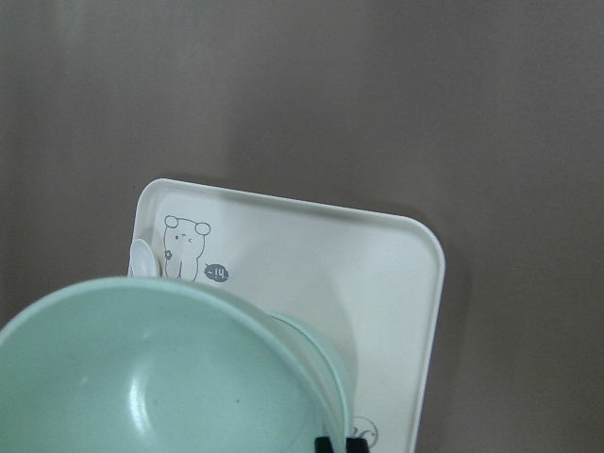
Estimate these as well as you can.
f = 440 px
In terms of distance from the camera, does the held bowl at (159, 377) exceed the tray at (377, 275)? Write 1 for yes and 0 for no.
0
